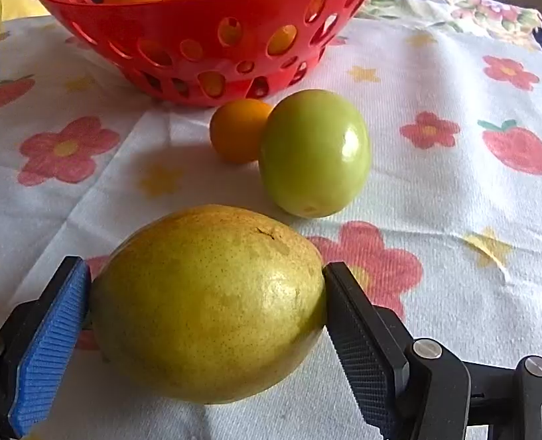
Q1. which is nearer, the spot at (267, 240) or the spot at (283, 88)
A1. the spot at (267, 240)

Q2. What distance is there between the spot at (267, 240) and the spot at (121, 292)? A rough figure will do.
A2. 41 millimeters

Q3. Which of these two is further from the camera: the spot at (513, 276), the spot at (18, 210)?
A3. the spot at (18, 210)

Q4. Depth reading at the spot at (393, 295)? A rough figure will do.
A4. 156 millimeters

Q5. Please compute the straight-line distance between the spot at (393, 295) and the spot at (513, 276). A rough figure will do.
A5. 59 millimeters

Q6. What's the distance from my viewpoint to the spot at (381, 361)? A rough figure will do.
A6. 81 millimeters

